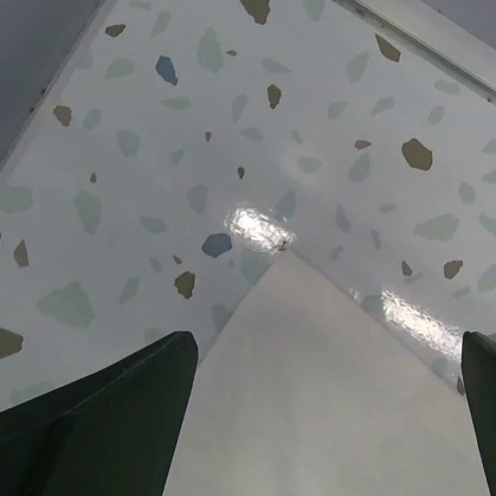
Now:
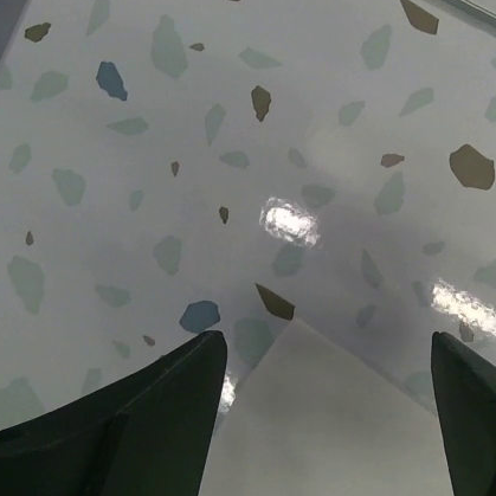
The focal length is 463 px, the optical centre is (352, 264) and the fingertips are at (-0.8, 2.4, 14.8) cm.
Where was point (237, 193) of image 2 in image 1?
[251, 158]
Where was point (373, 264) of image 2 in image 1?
[344, 216]
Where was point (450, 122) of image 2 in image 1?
[404, 122]
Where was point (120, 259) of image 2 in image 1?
[160, 199]
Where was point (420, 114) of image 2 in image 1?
[384, 114]
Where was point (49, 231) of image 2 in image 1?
[109, 174]
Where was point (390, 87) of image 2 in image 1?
[364, 94]
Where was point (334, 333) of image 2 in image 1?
[314, 263]
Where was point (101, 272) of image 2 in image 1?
[145, 207]
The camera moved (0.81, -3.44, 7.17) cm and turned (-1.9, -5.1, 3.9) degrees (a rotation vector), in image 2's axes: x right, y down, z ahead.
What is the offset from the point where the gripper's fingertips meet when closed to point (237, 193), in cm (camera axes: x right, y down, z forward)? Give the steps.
Match in image 1: (251, 158)
Lens distortion: small
Corrected for the turn = (251, 158) rotated by (1.9, 5.1, -3.9) degrees = (285, 149)
Disparity in x = 285 - 237 = 48 px
Pixels from centre = 285 - 352 = -67 px
Depth = (focal length × move right - pixels from centre × move ahead) / disparity = (463 × 0.81 - (-67) × 7.17) / 48 = (375.03 - (-480.39)) / 48 = 855.42 / 48 = 17.8 cm
Right of the camera = (x - centre x) × depth / focal length = (237 - 352) × 17.8 / 463 = -4.4 cm
Down from the camera = (y - centre y) × depth / focal length = (193 - 264) × 17.8 / 463 = -2.7 cm
From the fingertips = (right, down, depth) - fingertips = (-4.4, -2.7, 17.8) - (-0.8, 2.4, 14.8) = (-3.6, -5.1, 3.0) cm
Would closing now pinch that exact spot? no
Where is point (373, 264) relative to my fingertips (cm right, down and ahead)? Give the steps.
Match in image 1: (344, 216)
Lens distortion: small
Corrected for the turn = (344, 216) rotated by (1.9, 5.1, -3.9) degrees = (381, 200)
Disparity in y = 200 - 264 = -64 px
Pixels from centre = 200 - 264 = -64 px
Depth = (focal length × move down - pixels from centre × move ahead) / disparity = (463 × (-3.44) - (-64) × 7.17) / (-64) = (-1592.72 - (-458.88)) / (-64) = -1133.84 / (-64) = 17.7 cm
Right of the camera = (x - centre x) × depth / focal length = (373 - 352) × 17.7 / 463 = 0.8 cm
Down from the camera = (y - centre y) × depth / focal length = (264 - 264) × 17.7 / 463 = 0.0 cm
From the fingertips = (right, down, depth) - fingertips = (0.8, 0.0, 17.7) - (-0.8, 2.4, 14.8) = (1.6, -2.4, 2.9) cm
Would closing now pinch that exact spot? no
